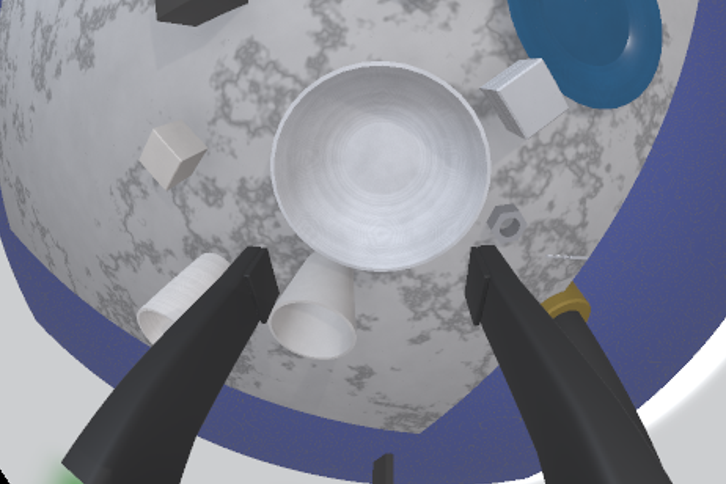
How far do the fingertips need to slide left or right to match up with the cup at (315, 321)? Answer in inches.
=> From here, 2.7 in to the left.
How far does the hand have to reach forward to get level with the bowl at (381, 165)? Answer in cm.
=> About 15.4 cm.
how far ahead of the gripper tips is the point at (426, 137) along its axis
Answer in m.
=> Something like 0.151 m.
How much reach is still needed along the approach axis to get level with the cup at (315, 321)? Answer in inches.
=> Approx. 4.4 in.
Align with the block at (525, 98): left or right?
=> Should be right.
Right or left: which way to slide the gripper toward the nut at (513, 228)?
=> Should be right.
